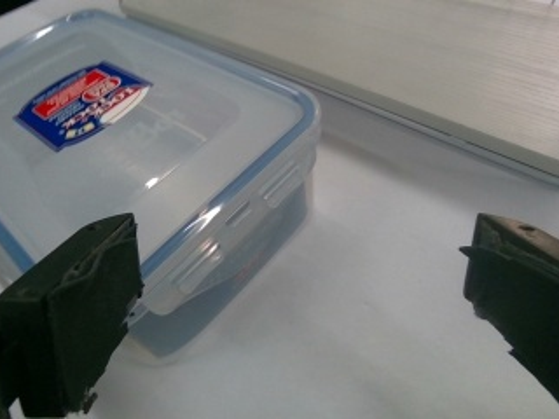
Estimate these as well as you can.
How far away from the viewer does the spot at pixel (463, 234) sit?
Approx. 18.4 centimeters

i need the depth for the spot at pixel (303, 192)
Approx. 21.1 centimeters

How far away does the spot at pixel (496, 384) sit from the point where this was shot?
Approx. 14.5 centimeters

Of the spot at pixel (510, 166) and the spot at pixel (507, 35), which is a longer way from the camera?
The spot at pixel (507, 35)

